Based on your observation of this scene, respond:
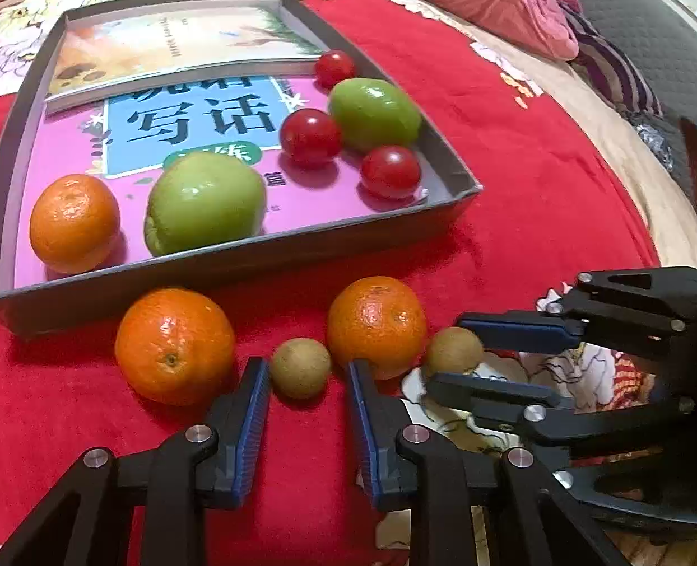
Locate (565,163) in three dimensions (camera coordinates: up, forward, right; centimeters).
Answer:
(11.8, 28.5, 22.3)

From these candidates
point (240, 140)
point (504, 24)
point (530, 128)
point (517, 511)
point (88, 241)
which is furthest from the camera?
point (504, 24)

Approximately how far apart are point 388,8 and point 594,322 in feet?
1.40

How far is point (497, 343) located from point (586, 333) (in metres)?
0.04

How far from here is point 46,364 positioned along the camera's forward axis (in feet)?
0.29

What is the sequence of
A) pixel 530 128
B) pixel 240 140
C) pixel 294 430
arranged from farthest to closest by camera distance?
pixel 530 128 → pixel 240 140 → pixel 294 430

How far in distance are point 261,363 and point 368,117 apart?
13.1cm

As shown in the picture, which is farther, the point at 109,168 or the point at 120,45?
the point at 120,45

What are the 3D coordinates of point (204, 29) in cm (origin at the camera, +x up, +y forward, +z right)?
(20.9, 20.8, -11.2)

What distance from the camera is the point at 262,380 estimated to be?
4.07 inches

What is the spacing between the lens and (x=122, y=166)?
136 mm

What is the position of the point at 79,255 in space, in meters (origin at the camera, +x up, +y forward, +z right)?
(0.009, 0.093, -0.093)

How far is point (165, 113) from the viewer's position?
159mm

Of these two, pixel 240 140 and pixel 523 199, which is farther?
pixel 523 199

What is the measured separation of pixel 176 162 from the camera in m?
0.10

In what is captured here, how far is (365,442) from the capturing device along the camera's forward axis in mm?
83

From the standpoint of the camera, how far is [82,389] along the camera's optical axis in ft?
0.30

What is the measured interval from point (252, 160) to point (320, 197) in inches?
1.58

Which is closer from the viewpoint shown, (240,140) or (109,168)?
(109,168)

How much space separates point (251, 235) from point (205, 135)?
0.277 feet

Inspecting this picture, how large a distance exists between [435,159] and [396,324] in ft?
0.35

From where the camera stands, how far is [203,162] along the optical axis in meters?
0.11

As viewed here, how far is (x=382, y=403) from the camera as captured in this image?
0.319ft
